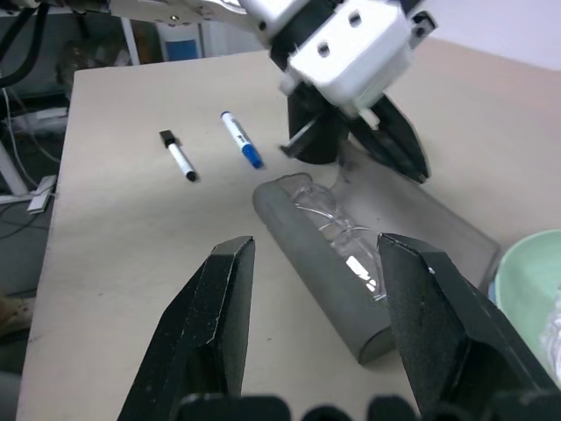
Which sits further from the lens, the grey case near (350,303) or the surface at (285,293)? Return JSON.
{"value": "surface at (285,293)"}

